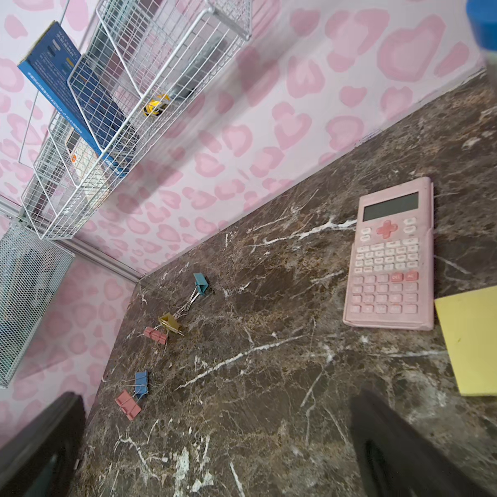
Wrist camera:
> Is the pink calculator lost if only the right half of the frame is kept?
no
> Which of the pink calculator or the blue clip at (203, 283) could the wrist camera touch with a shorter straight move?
the pink calculator
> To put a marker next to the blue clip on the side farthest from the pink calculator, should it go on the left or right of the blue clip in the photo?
left
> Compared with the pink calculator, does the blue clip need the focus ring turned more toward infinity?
yes
